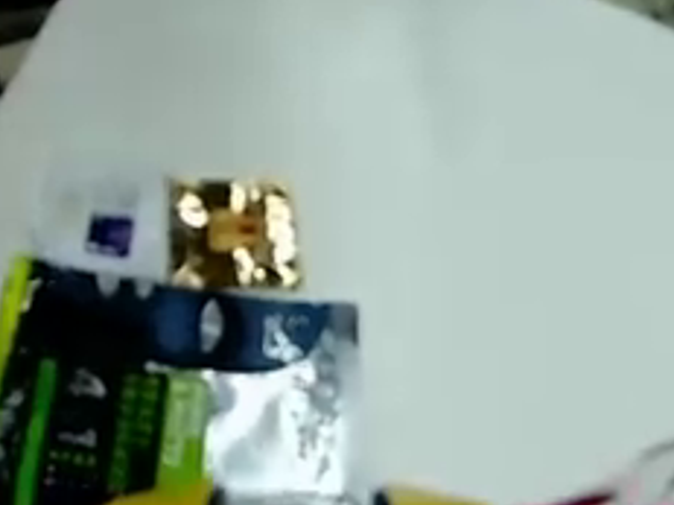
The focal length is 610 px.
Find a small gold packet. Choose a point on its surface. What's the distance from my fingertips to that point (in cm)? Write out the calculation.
Where the fingertips would meet: pixel (352, 476), depth: about 12.8 cm
Small gold packet: pixel (231, 226), depth: about 29.0 cm
Forward = object depth - fingertip depth = 29.0 - 12.8 = 16.2 cm
Right of the fingertips: about -4.5 cm
Down from the fingertips: about -5.6 cm
Total distance = sqrt(forward^2 + right^2 + down^2) = sqrt(16.2^2 + (-4.5)^2 + (-5.6)^2) = 17.7 cm
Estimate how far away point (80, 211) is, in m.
0.278
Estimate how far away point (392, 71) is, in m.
0.397
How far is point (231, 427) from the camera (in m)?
0.231
